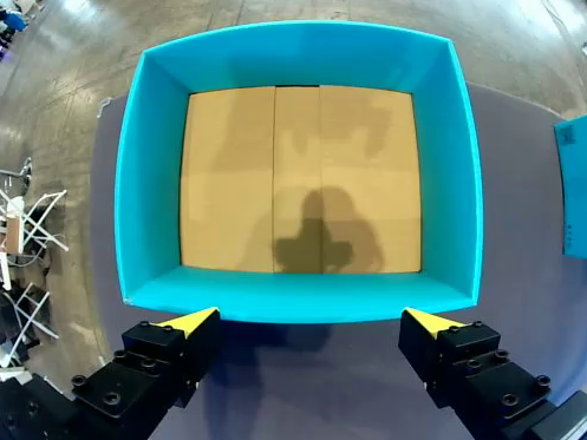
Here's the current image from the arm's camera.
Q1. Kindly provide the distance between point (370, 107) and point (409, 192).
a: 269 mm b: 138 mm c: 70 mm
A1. b

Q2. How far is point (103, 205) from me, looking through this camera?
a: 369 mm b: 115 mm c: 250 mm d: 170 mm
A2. a

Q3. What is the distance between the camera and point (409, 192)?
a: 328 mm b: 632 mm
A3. a

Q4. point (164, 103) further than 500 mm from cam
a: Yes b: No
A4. b

